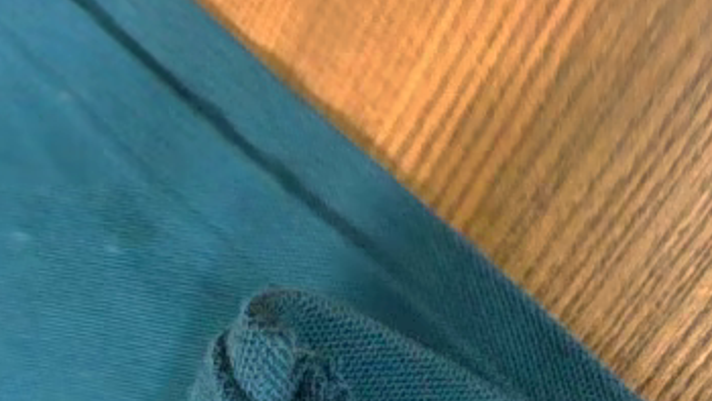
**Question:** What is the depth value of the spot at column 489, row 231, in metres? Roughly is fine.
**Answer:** roughly 0.13 m

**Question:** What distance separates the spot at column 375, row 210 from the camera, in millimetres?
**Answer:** roughly 133 mm

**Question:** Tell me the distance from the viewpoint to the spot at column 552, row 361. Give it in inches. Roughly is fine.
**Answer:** roughly 5 in

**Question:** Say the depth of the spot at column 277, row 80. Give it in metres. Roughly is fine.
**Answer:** roughly 0.14 m

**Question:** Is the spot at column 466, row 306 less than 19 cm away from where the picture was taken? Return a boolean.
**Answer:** true

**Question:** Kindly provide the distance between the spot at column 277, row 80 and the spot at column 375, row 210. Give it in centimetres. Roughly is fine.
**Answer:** roughly 3 cm

